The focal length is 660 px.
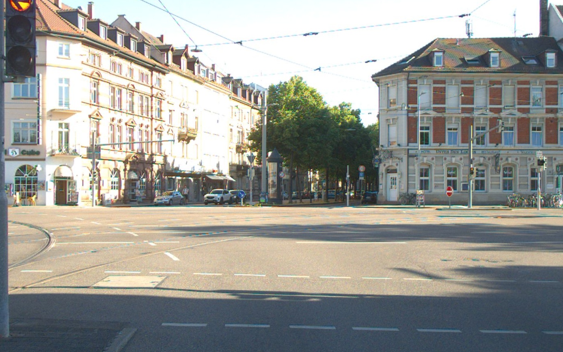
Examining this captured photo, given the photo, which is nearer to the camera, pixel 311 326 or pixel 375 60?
pixel 311 326

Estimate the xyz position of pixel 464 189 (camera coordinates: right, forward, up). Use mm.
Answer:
(16105, 58146, -1156)

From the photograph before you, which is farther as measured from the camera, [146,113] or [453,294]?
[146,113]

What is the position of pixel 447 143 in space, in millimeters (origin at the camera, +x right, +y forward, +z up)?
(14654, 58242, 2748)

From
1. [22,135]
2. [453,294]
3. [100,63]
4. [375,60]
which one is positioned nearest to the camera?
[453,294]

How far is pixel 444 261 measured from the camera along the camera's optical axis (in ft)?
43.1

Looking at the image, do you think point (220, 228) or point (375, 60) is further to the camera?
point (375, 60)

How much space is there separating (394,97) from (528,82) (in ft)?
38.6

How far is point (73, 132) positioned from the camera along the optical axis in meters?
58.1

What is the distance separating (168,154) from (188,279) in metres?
68.6

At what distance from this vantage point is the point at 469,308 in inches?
325

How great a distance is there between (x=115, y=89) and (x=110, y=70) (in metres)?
2.02

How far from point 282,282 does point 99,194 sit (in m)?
55.2

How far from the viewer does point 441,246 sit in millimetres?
16094

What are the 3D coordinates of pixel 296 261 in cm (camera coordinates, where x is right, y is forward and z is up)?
(28, 1273, -158)

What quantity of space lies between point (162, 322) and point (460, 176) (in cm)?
5398

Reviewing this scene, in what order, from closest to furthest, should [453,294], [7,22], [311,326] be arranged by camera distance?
[7,22] < [311,326] < [453,294]

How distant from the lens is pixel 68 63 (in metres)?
57.9

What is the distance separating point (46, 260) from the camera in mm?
12394

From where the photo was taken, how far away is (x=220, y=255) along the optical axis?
1352 centimetres

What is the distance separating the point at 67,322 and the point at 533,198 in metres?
52.1

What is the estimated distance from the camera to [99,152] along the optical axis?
57.9 metres

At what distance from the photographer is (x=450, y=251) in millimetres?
14901
